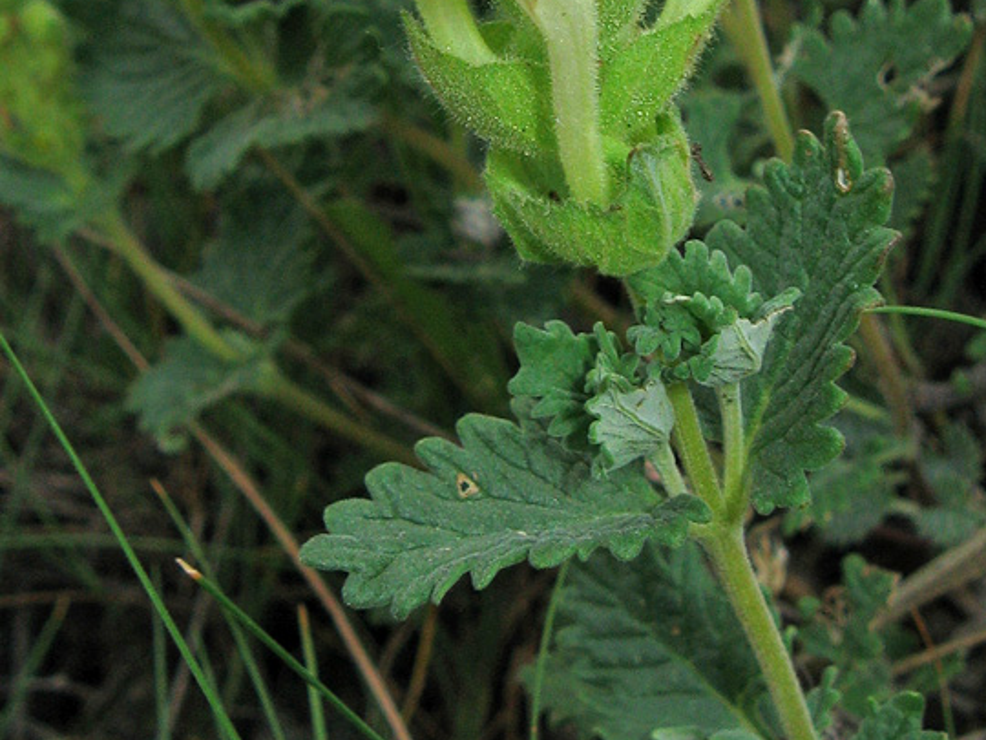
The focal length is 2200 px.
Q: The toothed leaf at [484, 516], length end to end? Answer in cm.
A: 2.1cm.
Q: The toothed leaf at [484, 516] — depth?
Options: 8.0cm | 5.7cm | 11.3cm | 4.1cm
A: 11.3cm
